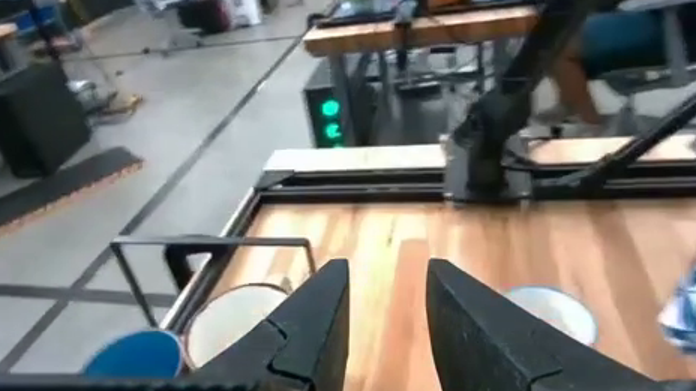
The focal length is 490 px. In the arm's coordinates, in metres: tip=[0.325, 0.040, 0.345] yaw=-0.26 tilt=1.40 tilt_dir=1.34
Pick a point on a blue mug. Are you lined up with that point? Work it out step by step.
Blue mug: at (141, 355)
Going straight down, the gripper lands: below the picture
Offset right in the picture: about -0.222 m
Offset up in the picture: about 0.197 m
Picture right, in the arm's axes = (cos(yaw), sin(yaw)) = (cos(-0.26), sin(-0.26)) = (0.966, -0.257)
Picture up, in the arm's axes = (-sin(yaw), cos(yaw)) = (0.257, 0.966)
Move = offset right * picture right + offset up * picture up = -0.222 * (0.966, -0.257) + 0.197 * (0.257, 0.966) = (-0.164, 0.247) m
Target = tip + move = (0.325, 0.040) + (-0.164, 0.247) = (0.161, 0.287) m
Distance to move = sqrt((-0.164)^2 + 0.247^2) = 0.296 m
Lined up (within 0.02 m)? 0.296 >= 0.02, so no
